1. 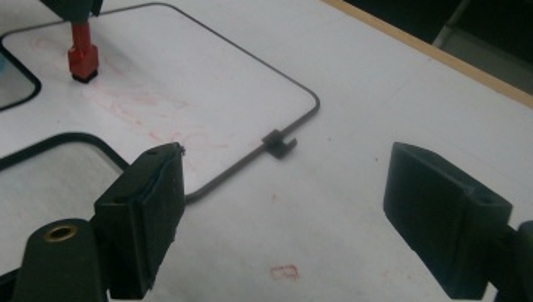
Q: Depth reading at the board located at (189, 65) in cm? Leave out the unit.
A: 26.5
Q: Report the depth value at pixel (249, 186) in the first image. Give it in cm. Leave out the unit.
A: 19.5
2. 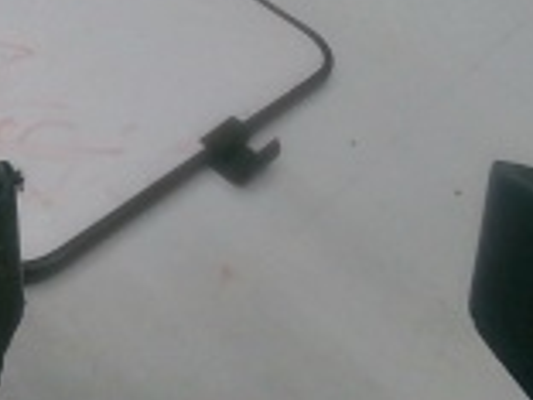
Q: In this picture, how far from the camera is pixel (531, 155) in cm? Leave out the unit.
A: 27.4
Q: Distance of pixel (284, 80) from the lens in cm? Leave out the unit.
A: 25.2
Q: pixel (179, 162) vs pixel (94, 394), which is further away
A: pixel (179, 162)
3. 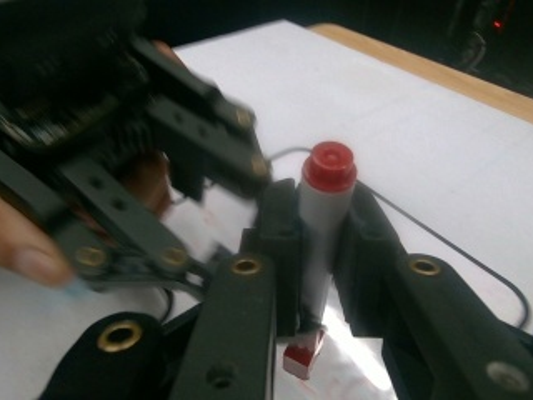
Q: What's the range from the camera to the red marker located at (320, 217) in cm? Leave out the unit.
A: 8.5
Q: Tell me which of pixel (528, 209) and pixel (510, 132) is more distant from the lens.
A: pixel (510, 132)
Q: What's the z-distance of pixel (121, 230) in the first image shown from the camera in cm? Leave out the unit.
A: 6.6
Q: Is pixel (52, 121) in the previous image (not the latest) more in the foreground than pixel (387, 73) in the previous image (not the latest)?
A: Yep.
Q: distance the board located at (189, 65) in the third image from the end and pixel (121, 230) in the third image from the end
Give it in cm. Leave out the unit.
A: 21.8
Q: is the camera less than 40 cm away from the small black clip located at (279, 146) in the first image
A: Yep.
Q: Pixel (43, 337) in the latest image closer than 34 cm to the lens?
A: Yep.
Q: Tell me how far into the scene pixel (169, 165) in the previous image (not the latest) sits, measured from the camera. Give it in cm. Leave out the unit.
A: 20.6
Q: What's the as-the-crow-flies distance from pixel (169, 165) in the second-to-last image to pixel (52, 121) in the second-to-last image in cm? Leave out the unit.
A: 3.5
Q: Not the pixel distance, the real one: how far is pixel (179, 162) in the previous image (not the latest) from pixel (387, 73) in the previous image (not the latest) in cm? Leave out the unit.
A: 10.7
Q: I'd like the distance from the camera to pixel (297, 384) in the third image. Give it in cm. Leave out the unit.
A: 16.6
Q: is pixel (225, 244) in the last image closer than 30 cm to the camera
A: Yep.
